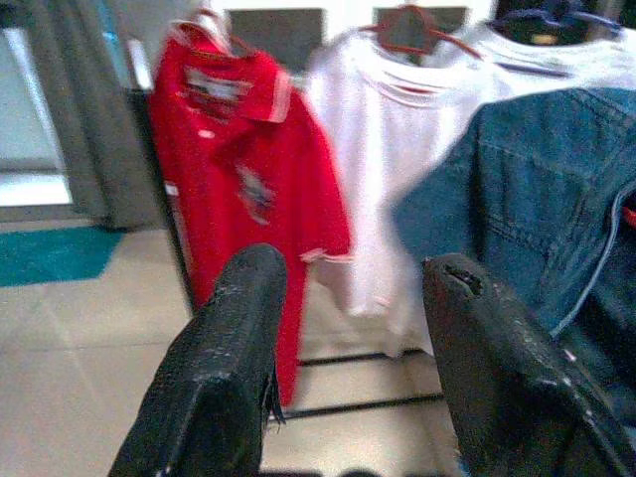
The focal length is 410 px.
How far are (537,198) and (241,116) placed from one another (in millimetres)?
367

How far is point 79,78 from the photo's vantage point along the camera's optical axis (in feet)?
3.892

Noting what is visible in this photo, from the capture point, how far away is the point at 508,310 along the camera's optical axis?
0.070 m

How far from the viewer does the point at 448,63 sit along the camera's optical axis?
654mm

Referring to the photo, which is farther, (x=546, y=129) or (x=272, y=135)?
(x=272, y=135)

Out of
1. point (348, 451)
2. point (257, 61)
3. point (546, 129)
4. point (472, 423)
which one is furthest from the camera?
point (348, 451)

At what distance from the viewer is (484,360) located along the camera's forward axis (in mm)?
68

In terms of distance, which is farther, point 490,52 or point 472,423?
point 490,52

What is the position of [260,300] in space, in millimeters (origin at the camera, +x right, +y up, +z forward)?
(-11, -11, 73)

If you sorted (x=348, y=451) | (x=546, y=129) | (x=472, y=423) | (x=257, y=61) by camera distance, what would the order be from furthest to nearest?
(x=348, y=451)
(x=257, y=61)
(x=546, y=129)
(x=472, y=423)

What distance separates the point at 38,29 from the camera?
1103 mm

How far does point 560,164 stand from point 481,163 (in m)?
0.067

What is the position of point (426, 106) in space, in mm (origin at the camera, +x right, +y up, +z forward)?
(155, 191, 591)

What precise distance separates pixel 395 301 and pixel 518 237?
0.439 meters

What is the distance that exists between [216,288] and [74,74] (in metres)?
1.394

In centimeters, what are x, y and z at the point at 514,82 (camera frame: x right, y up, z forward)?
(25.1, 20.1, 52.3)

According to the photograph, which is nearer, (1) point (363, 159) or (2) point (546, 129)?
(2) point (546, 129)

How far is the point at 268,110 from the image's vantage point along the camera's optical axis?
1.662 ft

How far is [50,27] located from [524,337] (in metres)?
1.426

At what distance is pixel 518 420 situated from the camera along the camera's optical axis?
6.1cm

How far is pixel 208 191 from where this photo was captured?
2.105ft

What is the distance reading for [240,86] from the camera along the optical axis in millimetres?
532
